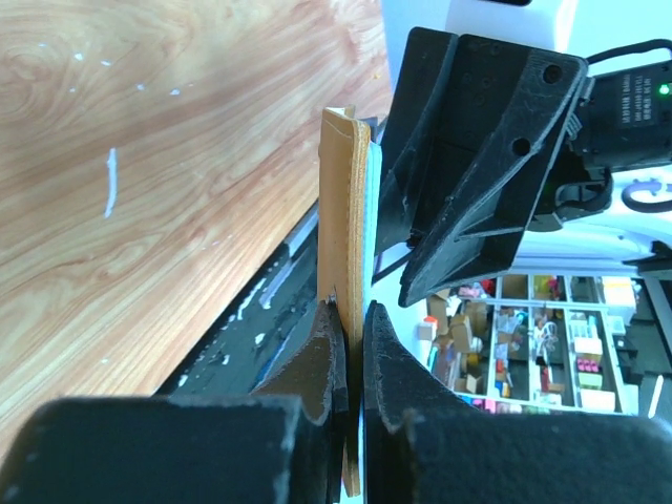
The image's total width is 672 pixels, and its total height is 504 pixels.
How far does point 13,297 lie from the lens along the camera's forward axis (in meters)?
0.183

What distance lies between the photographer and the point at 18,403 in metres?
0.185

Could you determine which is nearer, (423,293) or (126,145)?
(423,293)

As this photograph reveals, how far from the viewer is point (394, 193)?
204 millimetres

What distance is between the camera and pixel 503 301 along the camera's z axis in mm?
5003

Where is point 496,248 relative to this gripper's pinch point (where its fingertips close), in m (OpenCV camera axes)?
(0.073, -0.021, 0.074)

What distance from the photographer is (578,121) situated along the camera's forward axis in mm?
249

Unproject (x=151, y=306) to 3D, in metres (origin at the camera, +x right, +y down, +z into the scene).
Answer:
(-0.099, 0.029, 0.250)

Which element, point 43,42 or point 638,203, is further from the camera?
point 638,203

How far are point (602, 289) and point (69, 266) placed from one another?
225.99 inches

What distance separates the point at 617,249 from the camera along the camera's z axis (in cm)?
45.5

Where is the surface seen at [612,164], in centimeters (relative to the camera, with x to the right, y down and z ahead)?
(16.2, -5.1, 25.5)

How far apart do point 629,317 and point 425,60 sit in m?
5.568

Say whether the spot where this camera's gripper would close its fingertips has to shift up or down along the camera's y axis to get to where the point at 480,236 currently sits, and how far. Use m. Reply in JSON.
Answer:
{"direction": "up", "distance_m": 0.026}

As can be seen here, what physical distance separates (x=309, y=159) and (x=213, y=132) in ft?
0.469

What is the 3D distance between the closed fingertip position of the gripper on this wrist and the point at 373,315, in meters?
0.023

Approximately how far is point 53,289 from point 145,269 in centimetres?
5.2

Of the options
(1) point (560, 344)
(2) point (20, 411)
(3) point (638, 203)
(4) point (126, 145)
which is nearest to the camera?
(2) point (20, 411)

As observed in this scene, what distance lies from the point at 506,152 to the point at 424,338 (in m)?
0.785

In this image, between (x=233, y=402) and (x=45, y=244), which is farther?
(x=45, y=244)

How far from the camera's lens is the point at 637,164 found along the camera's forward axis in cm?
25.2

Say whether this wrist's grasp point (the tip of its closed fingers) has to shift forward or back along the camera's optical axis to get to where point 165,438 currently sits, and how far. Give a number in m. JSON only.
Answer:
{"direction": "back", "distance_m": 0.116}

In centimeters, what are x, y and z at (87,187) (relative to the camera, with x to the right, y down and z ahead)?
(-11.3, -2.9, 21.3)

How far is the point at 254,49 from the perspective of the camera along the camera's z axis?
0.339 m

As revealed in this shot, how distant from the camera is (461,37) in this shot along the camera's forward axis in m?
0.207

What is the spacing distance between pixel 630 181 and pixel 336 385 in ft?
1.204

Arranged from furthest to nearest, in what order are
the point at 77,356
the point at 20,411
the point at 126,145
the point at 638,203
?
the point at 638,203 > the point at 126,145 > the point at 77,356 > the point at 20,411
